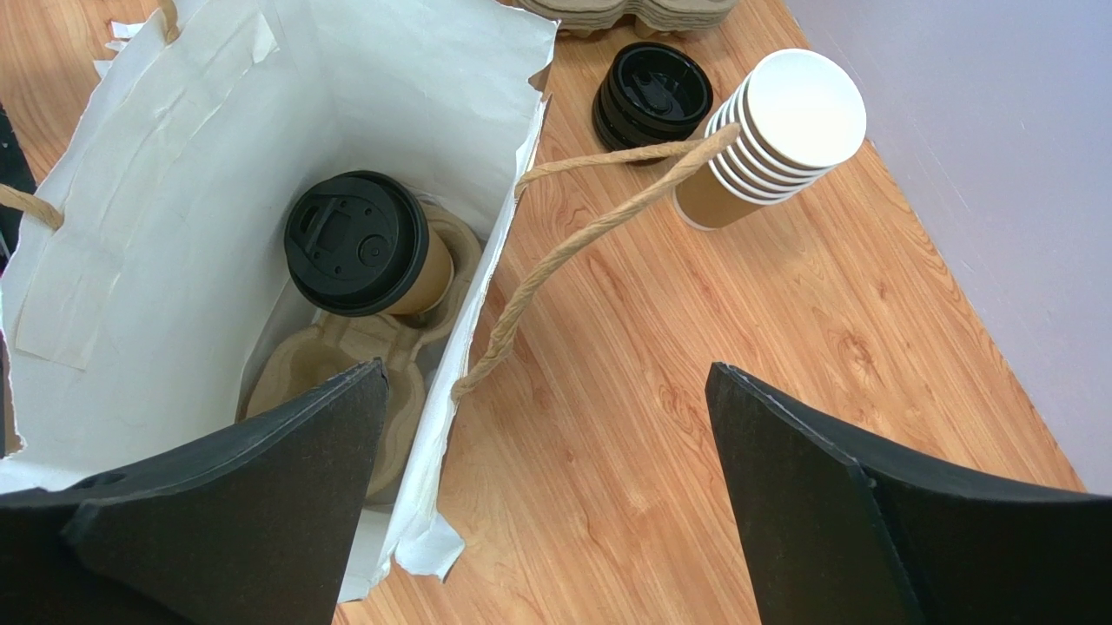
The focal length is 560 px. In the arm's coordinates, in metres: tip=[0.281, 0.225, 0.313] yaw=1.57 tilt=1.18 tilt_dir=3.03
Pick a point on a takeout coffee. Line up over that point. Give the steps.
Takeout coffee: at (359, 247)
Where the gripper would land: (453, 438)
Error right in the image ≈ -0.069 m
Error up in the image ≈ 0.099 m
Image right, in the arm's axes = (cos(yaw), sin(yaw)) = (cos(1.57), sin(1.57)) = (0.001, 1.000)
Image up, in the arm's axes = (-sin(yaw), cos(yaw)) = (-1.000, 0.001)
Move = error right * image right + error up * image up = -0.069 * (0.001, 1.000) + 0.099 * (-1.000, 0.001) = (-0.099, -0.069) m
Goal = tip + move = (0.281, 0.225) + (-0.099, -0.069) = (0.182, 0.156) m
Length of the move = sqrt((-0.099)^2 + (-0.069)^2) = 0.121 m
Lined up before moving (within 0.02 m)? 0.121 >= 0.02, so no
